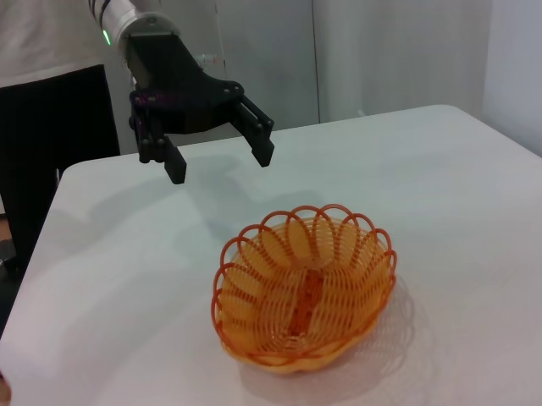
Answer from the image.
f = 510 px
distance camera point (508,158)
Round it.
27 in from the camera.
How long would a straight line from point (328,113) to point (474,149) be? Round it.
Looks like 63 in.
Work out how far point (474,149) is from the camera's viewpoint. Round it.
That's 28 in.
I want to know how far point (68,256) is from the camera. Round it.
Depth: 21 in.
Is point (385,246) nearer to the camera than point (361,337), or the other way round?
I'd say point (361,337).
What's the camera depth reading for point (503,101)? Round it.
Around 31 in.
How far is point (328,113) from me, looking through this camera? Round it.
It's roughly 89 in from the lens.
